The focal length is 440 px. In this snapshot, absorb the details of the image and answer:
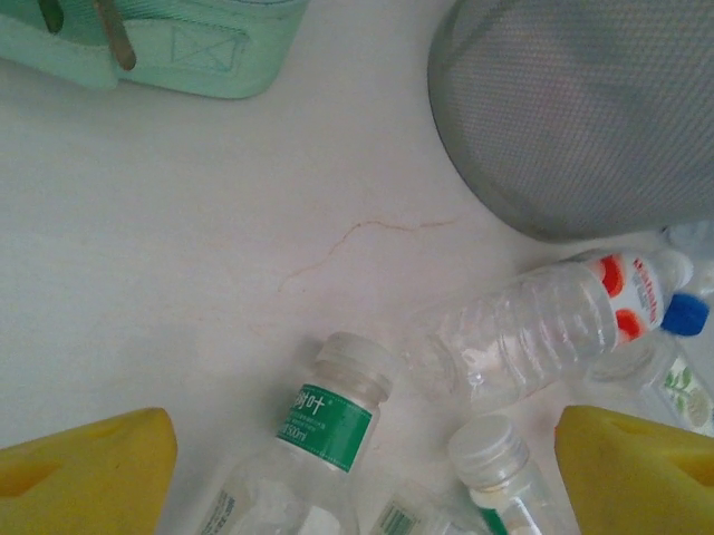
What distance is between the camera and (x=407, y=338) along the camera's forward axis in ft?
0.84

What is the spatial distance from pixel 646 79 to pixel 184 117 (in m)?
0.22

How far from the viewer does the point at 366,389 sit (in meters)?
0.20

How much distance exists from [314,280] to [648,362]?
21.3cm

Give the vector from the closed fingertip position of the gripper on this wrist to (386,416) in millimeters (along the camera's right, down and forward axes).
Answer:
(15, 50, 156)

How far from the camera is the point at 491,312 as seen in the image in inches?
8.66

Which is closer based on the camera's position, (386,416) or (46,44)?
(46,44)

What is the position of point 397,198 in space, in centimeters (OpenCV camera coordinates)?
(2.5, -4.3, 27.8)

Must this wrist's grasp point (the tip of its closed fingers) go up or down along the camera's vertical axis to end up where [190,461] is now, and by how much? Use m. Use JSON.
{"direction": "down", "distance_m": 0.058}

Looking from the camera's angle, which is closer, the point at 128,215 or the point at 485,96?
the point at 128,215

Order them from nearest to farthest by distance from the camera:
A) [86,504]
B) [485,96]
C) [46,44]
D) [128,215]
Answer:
1. [86,504]
2. [46,44]
3. [128,215]
4. [485,96]

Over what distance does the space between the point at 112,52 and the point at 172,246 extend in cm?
8.9

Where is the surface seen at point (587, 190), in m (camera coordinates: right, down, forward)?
(0.122, -0.041, 0.232)

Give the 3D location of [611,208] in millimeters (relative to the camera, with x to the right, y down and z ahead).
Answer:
(136, -31, 233)

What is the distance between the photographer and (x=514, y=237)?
1.012 feet

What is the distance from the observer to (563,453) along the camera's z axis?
9.1 centimetres

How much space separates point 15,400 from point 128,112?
0.14 meters

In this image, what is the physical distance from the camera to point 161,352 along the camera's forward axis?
210 mm

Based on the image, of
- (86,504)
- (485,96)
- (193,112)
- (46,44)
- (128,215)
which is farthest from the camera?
(485,96)

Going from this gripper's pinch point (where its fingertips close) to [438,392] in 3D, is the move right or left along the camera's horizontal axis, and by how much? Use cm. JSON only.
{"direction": "right", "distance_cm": 4.3}

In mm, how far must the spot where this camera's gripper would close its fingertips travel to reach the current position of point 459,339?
126

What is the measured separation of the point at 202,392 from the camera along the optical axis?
215mm

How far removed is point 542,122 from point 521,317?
0.10m

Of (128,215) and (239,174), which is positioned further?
(239,174)

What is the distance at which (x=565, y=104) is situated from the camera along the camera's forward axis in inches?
8.40

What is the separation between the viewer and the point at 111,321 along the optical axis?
205mm
